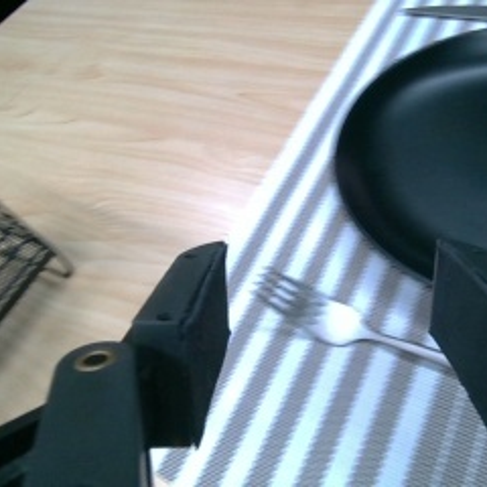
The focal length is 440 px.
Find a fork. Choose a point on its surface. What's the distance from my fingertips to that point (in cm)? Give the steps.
Where the fingertips would meet: at (330, 269), depth ≈ 11.2 cm
Fork: at (337, 323), depth ≈ 24.2 cm
Forward = object depth − fingertip depth = 24.2 − 11.2 = 13.0 cm
Right of the fingertips ≈ 1.4 cm
Down from the fingertips ≈ 3.8 cm
Total distance = √(forward² + right² + down²) = √(13.0² + 1.4² + 3.8²) = 13.6 cm
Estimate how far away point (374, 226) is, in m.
0.243
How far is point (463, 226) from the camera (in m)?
0.246
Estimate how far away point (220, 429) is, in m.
0.227
